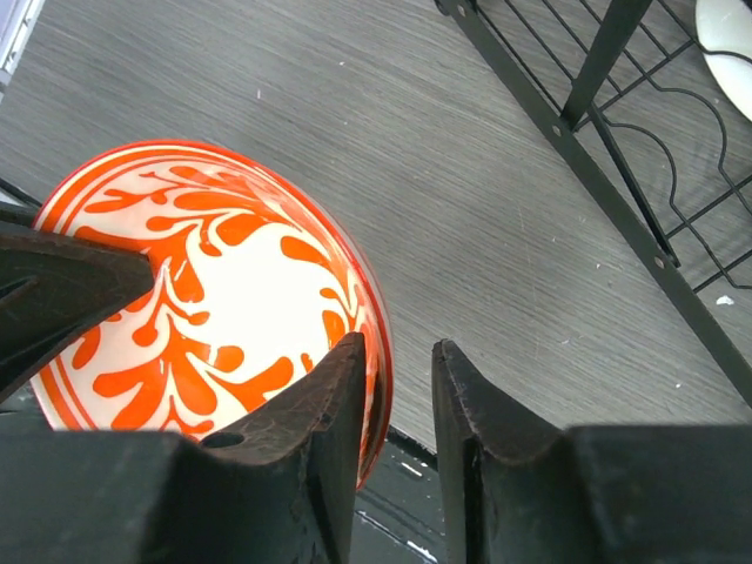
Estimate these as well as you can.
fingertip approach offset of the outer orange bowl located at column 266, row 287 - 1.2 inches
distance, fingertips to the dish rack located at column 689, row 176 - 10.9 inches
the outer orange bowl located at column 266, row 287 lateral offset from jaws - left by 1.8 inches
